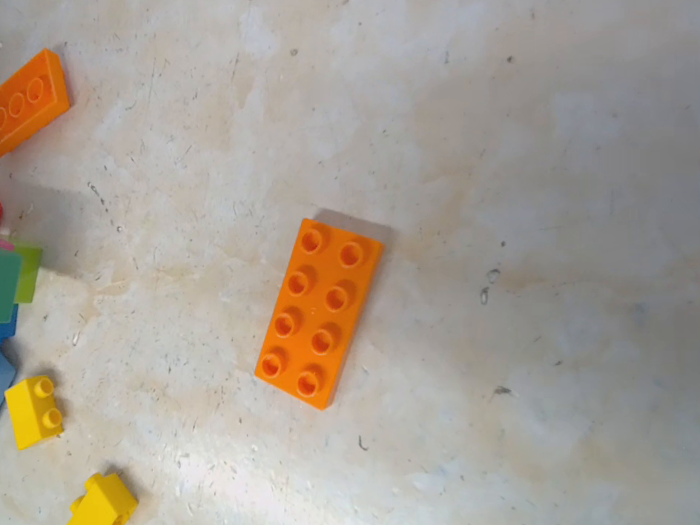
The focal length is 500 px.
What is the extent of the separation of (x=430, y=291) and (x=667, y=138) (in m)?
0.078

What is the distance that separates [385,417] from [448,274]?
5.4cm

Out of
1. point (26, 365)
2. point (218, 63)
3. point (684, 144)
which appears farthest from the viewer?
point (26, 365)

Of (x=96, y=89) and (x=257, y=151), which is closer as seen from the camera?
(x=257, y=151)

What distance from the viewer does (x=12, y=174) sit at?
255mm

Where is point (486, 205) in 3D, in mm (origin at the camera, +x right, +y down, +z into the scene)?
(43, -18, 191)

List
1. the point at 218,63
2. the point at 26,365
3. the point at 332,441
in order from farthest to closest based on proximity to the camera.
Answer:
the point at 26,365, the point at 218,63, the point at 332,441

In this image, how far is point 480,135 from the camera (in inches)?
7.57

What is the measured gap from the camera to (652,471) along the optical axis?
0.176 metres

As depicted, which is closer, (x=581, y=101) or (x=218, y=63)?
(x=581, y=101)

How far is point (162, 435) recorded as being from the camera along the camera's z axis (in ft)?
0.725

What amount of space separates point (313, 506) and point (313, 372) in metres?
0.053

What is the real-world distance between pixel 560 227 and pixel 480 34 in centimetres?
6.8

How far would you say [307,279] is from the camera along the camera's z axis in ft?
0.628

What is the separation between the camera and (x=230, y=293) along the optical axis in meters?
0.215

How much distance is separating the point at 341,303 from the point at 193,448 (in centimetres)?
9.6

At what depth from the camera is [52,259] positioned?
0.800 ft

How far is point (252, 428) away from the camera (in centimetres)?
20.9

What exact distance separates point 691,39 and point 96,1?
0.249 meters

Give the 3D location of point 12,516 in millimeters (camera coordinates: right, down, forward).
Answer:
(-191, 137, 245)

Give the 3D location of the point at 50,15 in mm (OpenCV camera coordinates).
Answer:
(-170, -133, 252)

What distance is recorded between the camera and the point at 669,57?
181 mm
